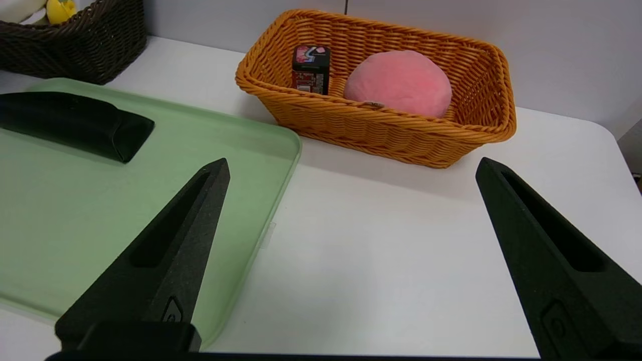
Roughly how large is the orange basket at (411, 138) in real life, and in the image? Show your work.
True span ≈ 28.8 cm
Edges: (239, 63), (514, 114)
Apparent span = sqrt((514 - 239)^2 + (114 - 63)^2) = 280 px
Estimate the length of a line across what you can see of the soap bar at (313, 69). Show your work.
True span ≈ 3.9 cm
Edges: (292, 68), (329, 70)
Apparent span = sqrt((329 - 292)^2 + (70 - 68)^2) = 37 px
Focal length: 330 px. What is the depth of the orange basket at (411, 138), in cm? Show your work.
Depth = focal length * true span / apparent span = 330 * 28.8 / 280 = 33.9 cm
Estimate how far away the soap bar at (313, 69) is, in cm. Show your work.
Depth = focal length * true span / apparent span = 330 * 3.9 / 37 = 34.8 cm
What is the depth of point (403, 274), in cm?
30.1
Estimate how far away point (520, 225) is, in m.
0.095
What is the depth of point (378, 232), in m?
0.330
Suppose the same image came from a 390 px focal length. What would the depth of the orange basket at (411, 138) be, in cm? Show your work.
Depth = focal length * true span / apparent span = 390 * 28.8 / 280 = 40.1 cm
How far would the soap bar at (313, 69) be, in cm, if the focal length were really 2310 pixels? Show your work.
Depth = focal length * true span / apparent span = 2310 * 3.9 / 37 = 243.5 cm
